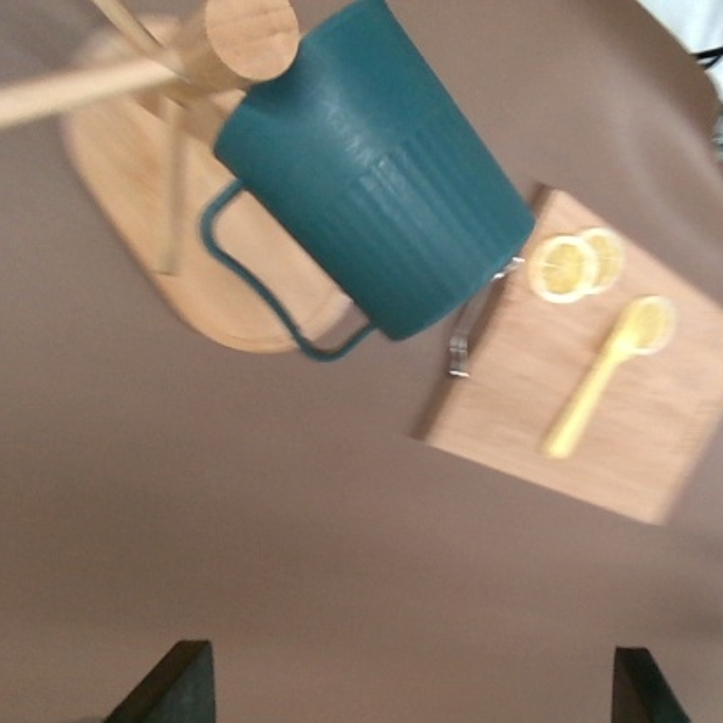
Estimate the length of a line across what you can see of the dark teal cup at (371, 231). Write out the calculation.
Real span ≈ 9.7 cm
Edge pixels: (266, 82), (434, 321)
Span in the image = √((434 - 266)² + (321 - 82)²) = 292 px
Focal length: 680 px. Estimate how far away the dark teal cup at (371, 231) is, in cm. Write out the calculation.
Depth = focal length · real span / span in the image = 680 · 9.7 / 292 = 22.6 cm
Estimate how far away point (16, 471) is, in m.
0.451
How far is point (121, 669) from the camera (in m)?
0.539
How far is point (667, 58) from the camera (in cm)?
57.5
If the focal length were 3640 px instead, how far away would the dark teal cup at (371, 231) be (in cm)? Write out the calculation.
Depth = focal length · real span / span in the image = 3640 · 9.7 / 292 = 120.9 cm
